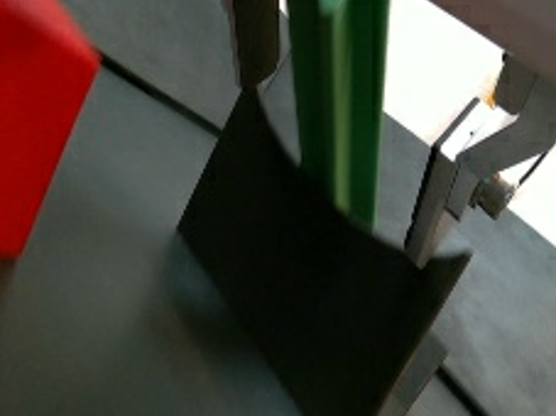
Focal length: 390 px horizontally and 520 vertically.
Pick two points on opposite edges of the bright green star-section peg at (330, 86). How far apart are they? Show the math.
True span ~ 3.2 cm
Edges: (295, 86), (383, 86)
Apparent span = 383 - 295 = 88 px
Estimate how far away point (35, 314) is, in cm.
9.8
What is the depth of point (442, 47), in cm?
61.2
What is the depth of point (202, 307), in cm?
15.8
